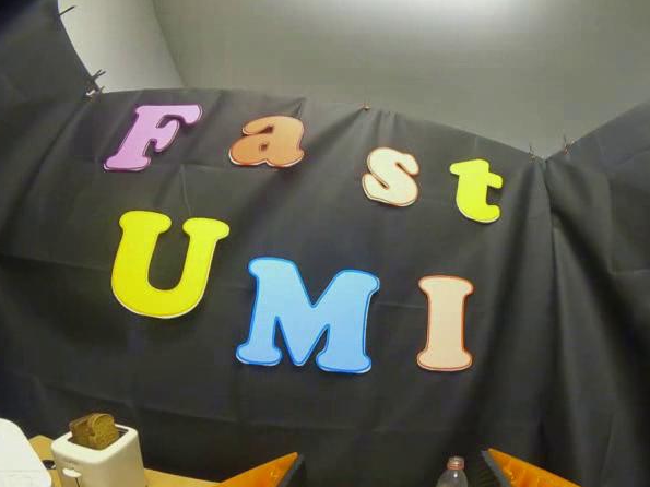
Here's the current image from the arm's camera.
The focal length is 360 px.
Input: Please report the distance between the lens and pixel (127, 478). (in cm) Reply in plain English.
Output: I'd estimate 45.5 cm.
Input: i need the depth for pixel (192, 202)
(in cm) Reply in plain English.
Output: Its depth is about 101.6 cm.
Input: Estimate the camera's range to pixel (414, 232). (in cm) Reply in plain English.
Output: Estimated at 108.9 cm.
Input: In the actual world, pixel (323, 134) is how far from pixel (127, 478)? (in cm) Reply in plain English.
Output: Roughly 124.8 cm.
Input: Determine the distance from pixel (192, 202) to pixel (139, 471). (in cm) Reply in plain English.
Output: Looks like 82.8 cm.
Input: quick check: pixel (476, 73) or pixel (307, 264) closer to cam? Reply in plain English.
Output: Pixel (307, 264) sits closer.
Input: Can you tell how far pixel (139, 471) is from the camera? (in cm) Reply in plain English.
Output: Estimated at 51.9 cm.
